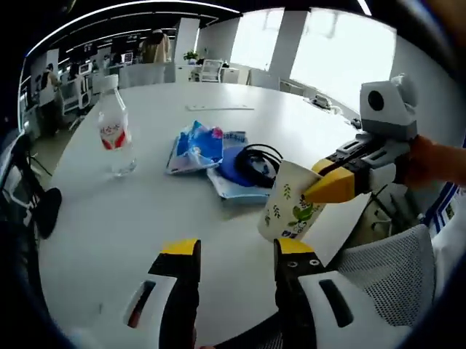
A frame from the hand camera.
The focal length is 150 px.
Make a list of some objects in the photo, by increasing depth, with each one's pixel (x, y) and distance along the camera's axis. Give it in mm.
clear plastic bottle: [116, 137], 169 mm
blue round object: [227, 169], 274 mm
blue snack package: [198, 147], 288 mm
coiled black cable: [244, 159], 288 mm
white office chair: [147, 74], 771 mm
white office chair: [255, 78], 1423 mm
green potted plant: [191, 57], 2649 mm
white office chair: [210, 70], 2724 mm

